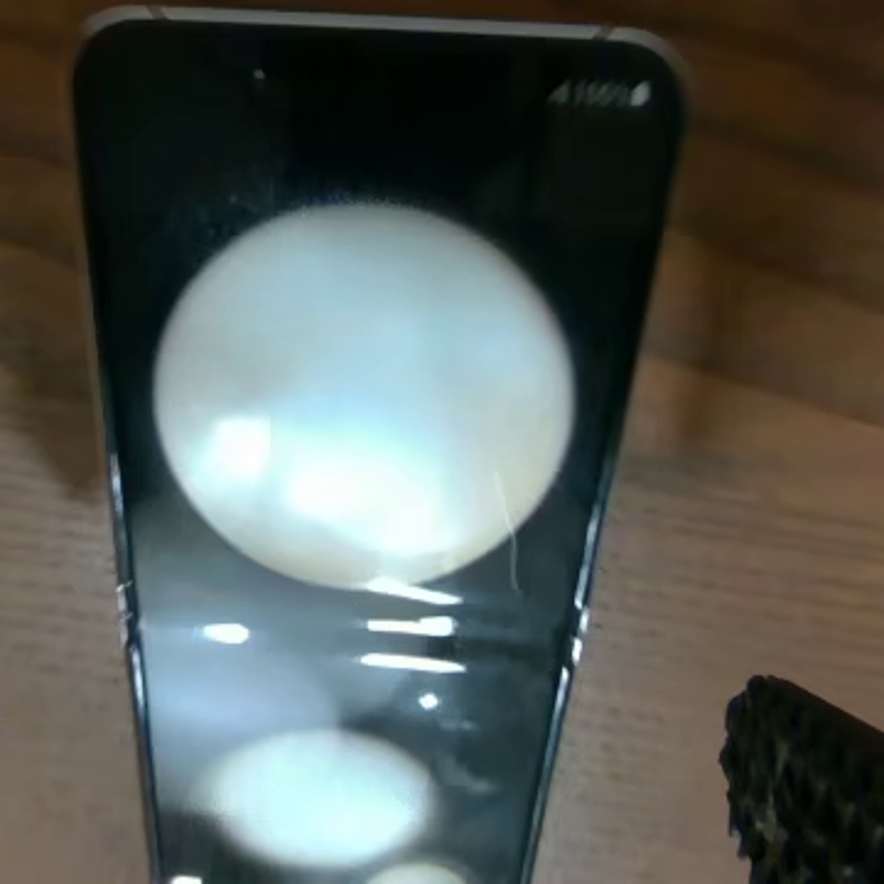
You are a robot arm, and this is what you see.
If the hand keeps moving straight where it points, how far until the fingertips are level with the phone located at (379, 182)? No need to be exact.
about 3 centimetres
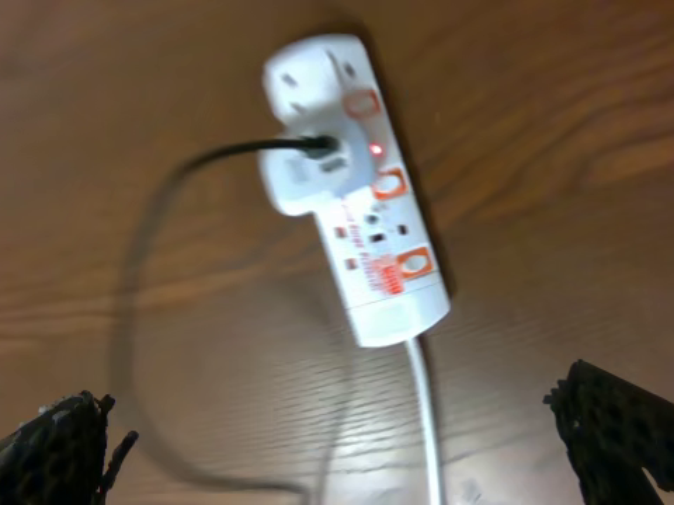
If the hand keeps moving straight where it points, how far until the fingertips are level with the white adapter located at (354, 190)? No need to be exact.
about 19 centimetres
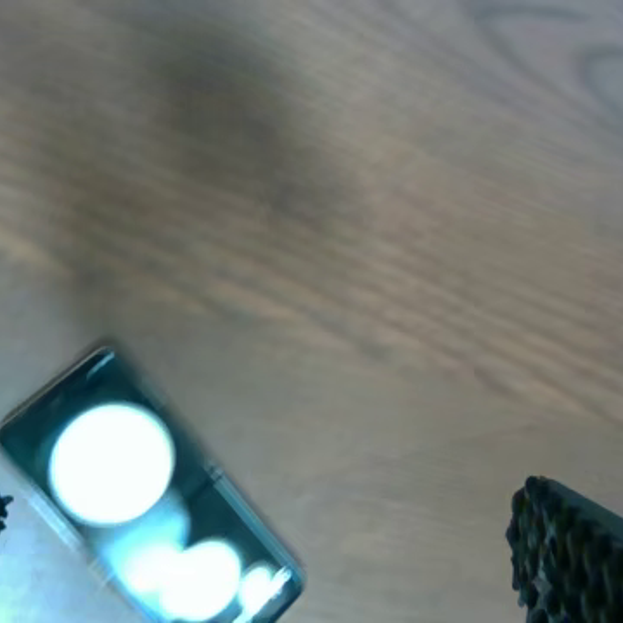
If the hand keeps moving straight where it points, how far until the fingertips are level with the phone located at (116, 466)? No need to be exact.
about 14 centimetres
